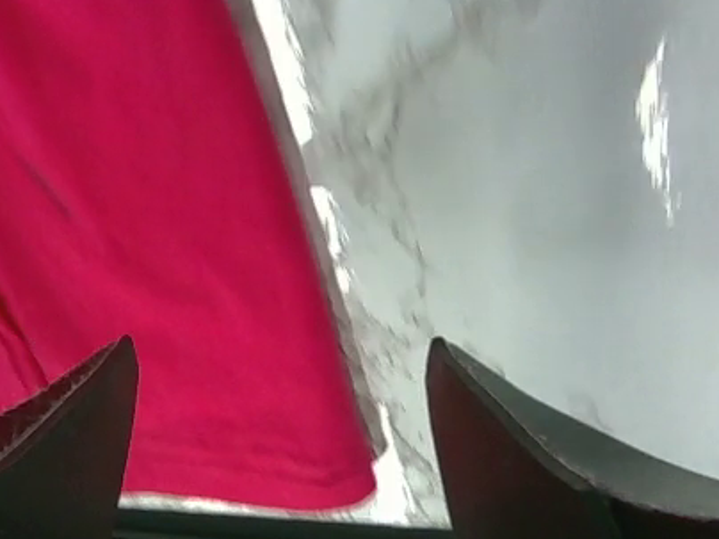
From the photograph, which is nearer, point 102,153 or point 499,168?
point 499,168

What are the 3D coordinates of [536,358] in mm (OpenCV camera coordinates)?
(47, 24, 193)

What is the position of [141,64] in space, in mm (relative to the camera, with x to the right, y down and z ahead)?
(-56, -53, 175)

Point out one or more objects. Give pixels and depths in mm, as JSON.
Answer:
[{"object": "shirt", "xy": [25, 153], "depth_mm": 197}]

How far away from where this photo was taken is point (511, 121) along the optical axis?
0.542 ft

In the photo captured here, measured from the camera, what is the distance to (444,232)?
182 mm

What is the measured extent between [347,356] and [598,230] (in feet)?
0.26

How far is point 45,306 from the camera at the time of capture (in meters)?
0.22

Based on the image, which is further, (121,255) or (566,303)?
(121,255)

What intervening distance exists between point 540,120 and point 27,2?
133 mm

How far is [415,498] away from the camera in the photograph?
0.746 ft

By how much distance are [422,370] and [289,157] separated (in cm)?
7.2

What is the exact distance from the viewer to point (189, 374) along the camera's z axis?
0.714 feet

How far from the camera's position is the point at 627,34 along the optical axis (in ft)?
0.50

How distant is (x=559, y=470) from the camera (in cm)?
8.3

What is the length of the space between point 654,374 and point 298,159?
0.11 metres

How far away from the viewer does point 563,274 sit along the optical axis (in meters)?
0.18

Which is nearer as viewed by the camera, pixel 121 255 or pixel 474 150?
pixel 474 150
